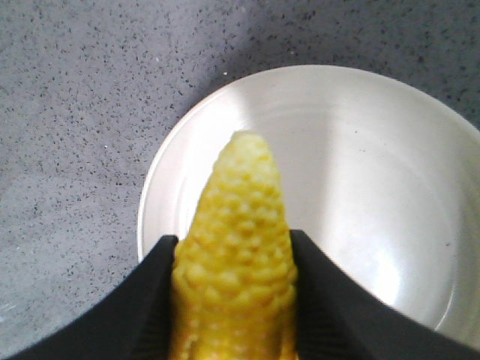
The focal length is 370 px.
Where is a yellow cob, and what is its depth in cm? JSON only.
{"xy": [234, 294], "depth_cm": 8.6}
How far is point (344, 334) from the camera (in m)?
0.065
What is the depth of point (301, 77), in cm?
16.1
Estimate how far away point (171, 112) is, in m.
0.219
